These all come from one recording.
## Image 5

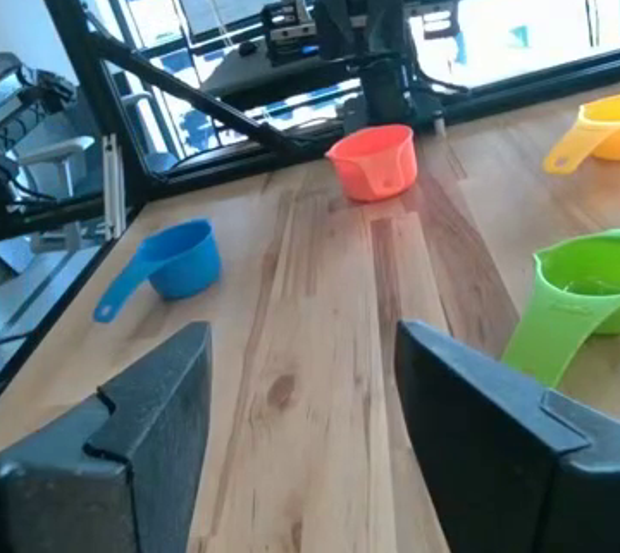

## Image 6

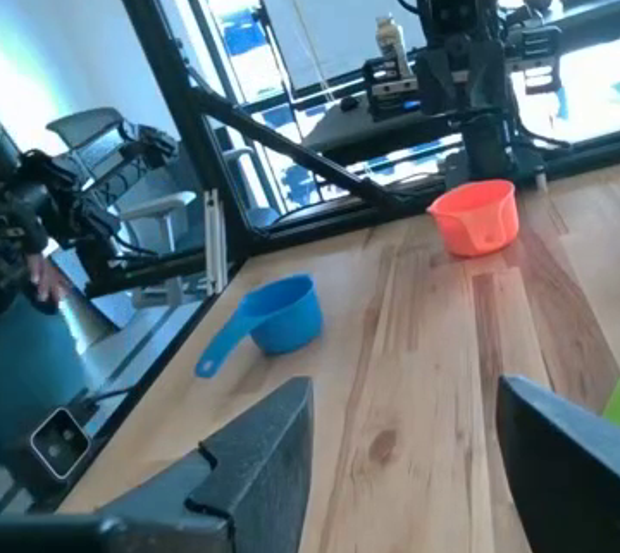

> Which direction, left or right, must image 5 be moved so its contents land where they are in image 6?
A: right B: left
A
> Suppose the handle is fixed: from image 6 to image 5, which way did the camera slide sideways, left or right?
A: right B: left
A
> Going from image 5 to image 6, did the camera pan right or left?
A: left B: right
A
